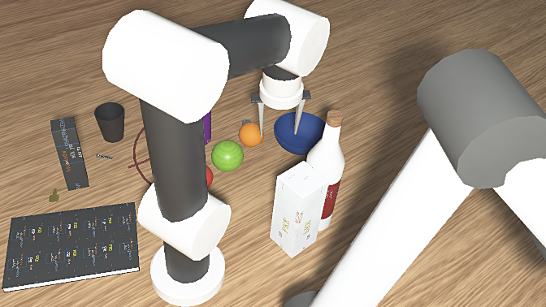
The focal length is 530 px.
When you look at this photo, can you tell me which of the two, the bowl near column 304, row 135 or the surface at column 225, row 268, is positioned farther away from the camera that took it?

The bowl near column 304, row 135

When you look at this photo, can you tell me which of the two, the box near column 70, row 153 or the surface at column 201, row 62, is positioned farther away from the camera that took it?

The box near column 70, row 153

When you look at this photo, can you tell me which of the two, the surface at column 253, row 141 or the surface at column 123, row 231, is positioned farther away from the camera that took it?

The surface at column 253, row 141

